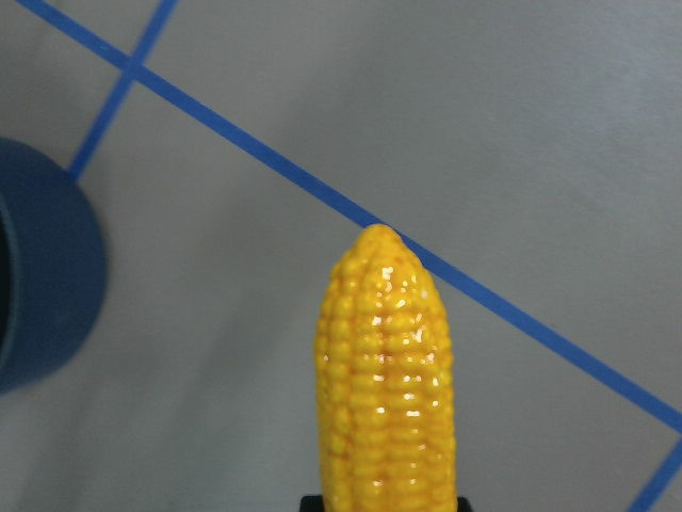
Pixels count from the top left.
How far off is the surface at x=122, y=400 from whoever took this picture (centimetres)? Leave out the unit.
32.0

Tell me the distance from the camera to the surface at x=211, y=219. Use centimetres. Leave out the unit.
30.8

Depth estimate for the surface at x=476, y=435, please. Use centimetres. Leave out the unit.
29.4

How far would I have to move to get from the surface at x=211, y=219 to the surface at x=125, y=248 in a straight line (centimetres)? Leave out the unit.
6.0

